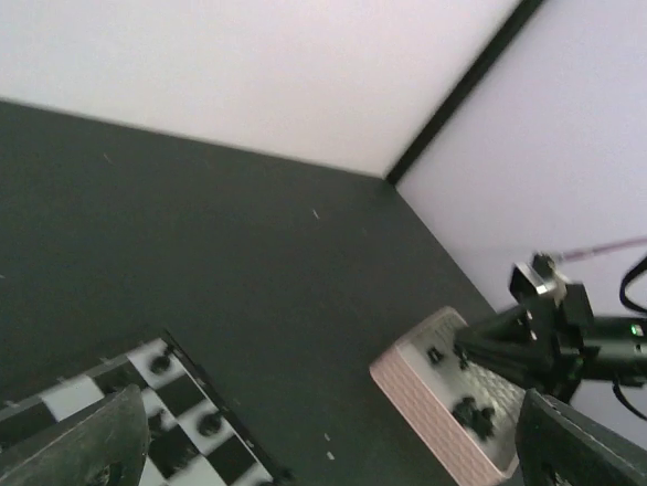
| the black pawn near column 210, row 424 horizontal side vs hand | left |
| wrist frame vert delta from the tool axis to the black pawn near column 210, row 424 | 17.2 cm down |
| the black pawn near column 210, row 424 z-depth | 32.1 cm |
